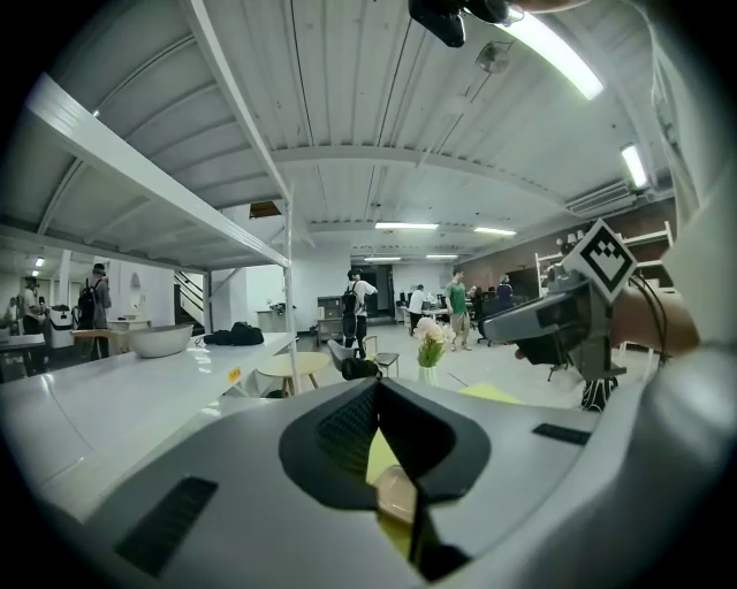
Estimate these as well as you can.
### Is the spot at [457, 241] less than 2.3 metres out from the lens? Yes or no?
No

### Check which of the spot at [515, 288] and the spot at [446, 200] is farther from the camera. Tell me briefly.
It's the spot at [515, 288].

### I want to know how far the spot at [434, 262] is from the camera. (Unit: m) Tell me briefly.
Around 4.99 metres.

